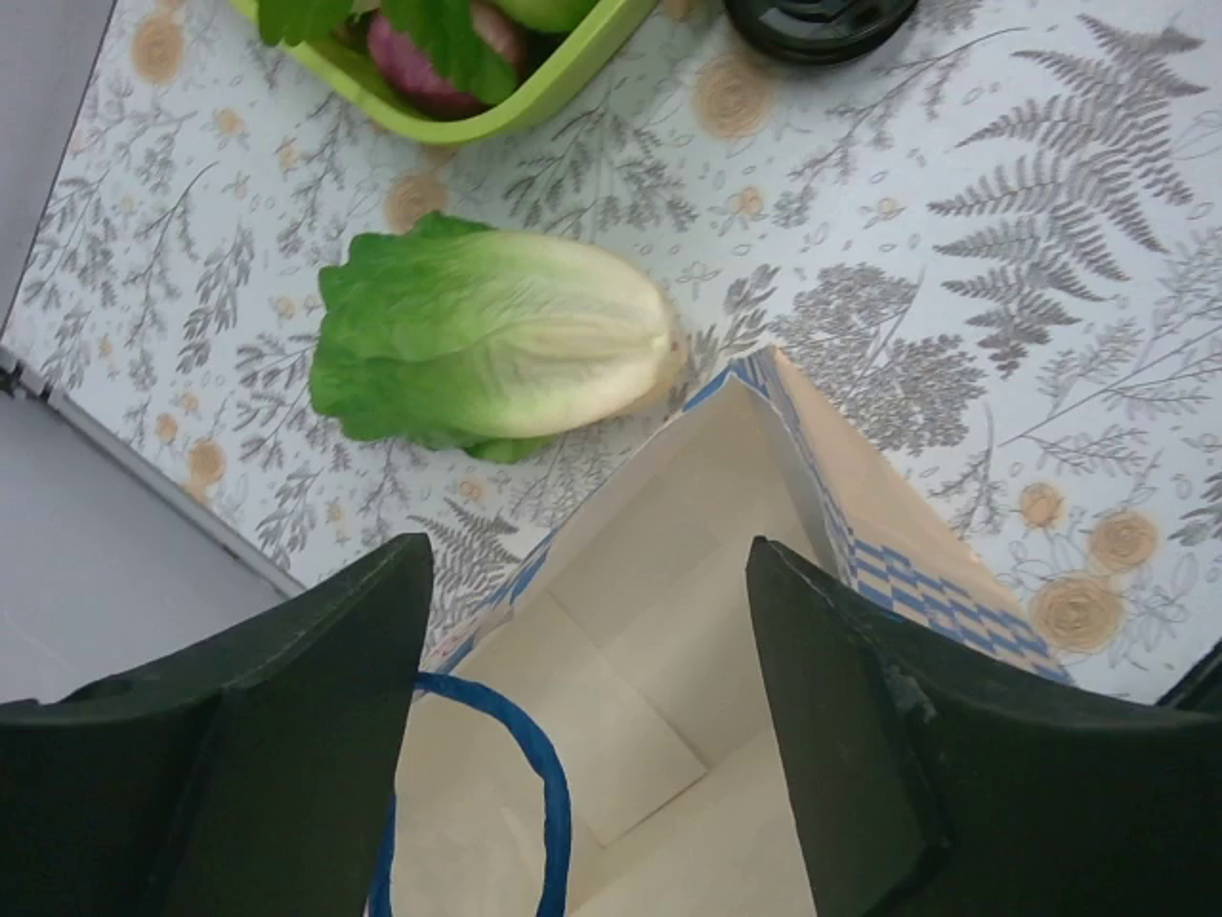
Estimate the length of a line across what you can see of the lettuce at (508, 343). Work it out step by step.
Actual size ≈ 16.2 cm
Opposite edges: (325, 316), (674, 368)
Size in the image = √((674 − 325)² + (368 − 316)²) = 353 px
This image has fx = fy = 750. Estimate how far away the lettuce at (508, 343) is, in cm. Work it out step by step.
Distance from the camera = focal length × actual size ÷ size in the image = 750 × 16.2 ÷ 353 = 34.4 cm
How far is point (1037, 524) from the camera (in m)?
0.359
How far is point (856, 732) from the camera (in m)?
0.088
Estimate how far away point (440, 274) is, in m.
0.341
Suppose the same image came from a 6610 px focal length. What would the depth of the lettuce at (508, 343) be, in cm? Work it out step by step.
Distance from the camera = focal length × actual size ÷ size in the image = 6610 × 16.2 ÷ 353 = 303.3 cm
